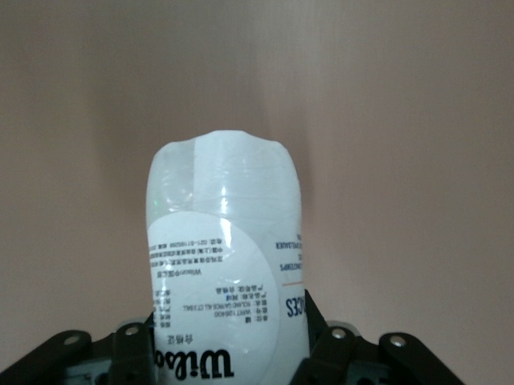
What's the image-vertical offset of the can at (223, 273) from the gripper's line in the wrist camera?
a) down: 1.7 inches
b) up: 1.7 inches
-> b
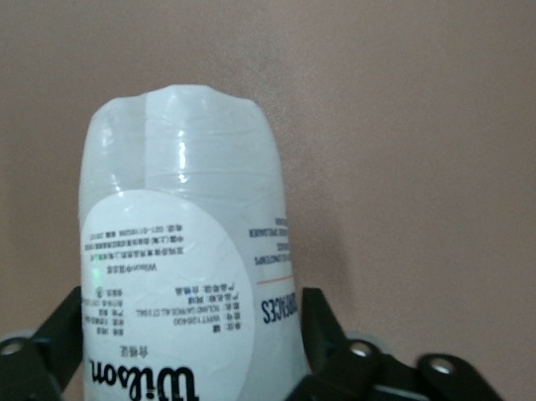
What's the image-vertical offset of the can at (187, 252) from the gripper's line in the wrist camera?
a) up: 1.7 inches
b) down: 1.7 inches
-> a
